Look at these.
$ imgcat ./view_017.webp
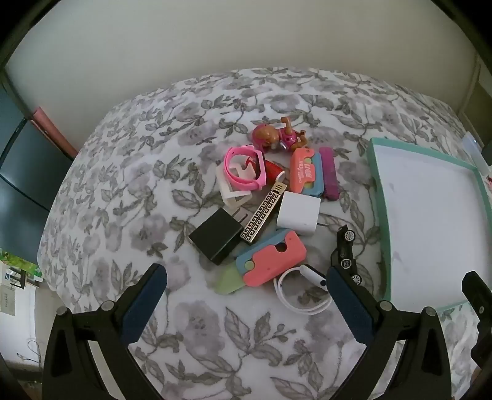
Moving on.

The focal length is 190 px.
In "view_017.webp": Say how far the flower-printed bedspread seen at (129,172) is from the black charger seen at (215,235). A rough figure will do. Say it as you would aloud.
twenty-five centimetres
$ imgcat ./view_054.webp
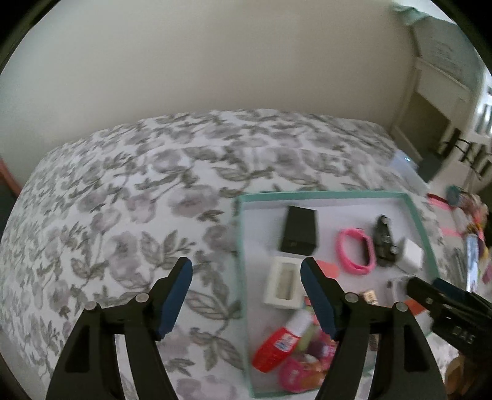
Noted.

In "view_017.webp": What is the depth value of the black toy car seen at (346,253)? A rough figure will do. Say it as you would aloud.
sixteen centimetres
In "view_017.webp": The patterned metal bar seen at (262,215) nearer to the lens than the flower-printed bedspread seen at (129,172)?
yes
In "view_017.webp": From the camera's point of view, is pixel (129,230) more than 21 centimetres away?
yes
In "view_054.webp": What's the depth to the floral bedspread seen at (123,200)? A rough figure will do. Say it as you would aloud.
twenty-seven centimetres
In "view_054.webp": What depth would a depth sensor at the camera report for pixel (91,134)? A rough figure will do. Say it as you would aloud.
forty-two centimetres
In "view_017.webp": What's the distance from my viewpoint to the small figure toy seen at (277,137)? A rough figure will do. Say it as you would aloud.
twenty-four centimetres
